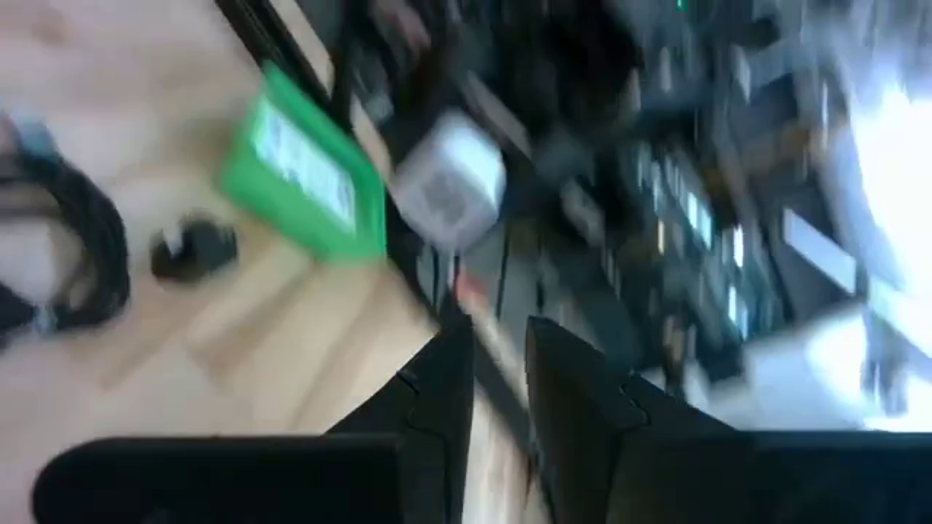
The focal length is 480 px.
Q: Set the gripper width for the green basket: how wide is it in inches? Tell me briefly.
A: Maybe 5.9 inches.
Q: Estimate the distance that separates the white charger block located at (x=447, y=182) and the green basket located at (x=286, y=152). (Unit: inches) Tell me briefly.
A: Around 10.5 inches, point to point.
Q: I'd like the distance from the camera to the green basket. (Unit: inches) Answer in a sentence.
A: The depth is 15.5 inches.
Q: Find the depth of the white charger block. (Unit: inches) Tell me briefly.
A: 6.8 inches, roughly.
